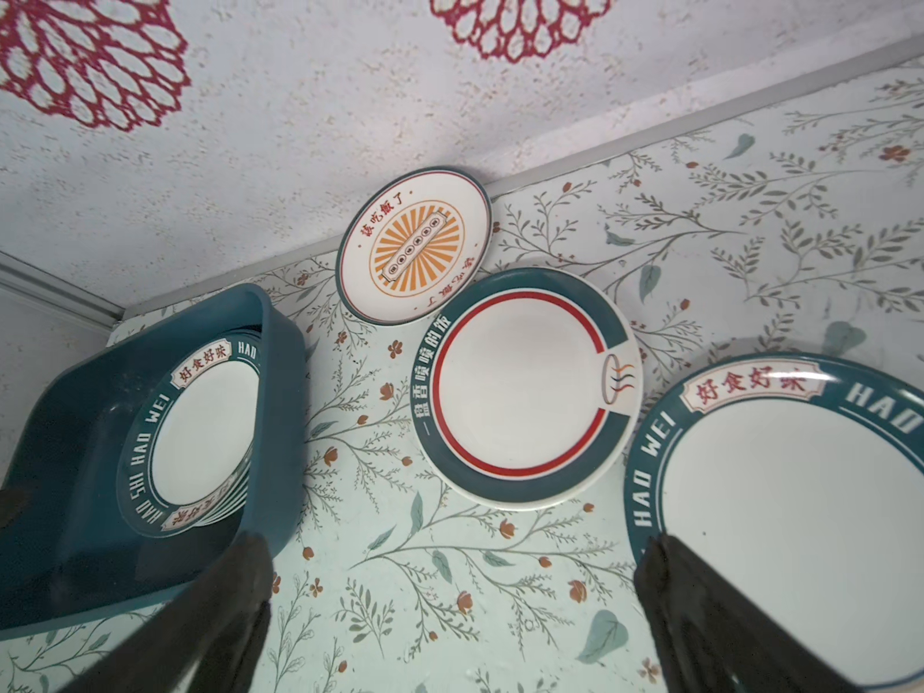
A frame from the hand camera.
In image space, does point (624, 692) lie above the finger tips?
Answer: No.
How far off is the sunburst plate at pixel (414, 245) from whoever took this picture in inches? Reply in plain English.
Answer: Close to 16.1 in.
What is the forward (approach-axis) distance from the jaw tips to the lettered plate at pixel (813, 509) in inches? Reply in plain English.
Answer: Looks like 3.5 in.
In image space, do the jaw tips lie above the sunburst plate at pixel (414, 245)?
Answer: No.
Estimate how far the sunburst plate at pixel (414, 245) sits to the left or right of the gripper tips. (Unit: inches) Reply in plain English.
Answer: Probably 1.8 in left.
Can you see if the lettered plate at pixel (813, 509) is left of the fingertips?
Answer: No.
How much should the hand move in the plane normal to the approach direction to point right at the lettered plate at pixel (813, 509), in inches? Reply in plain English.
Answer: It's 7.7 in right and 3.5 in down in the gripper's frame.
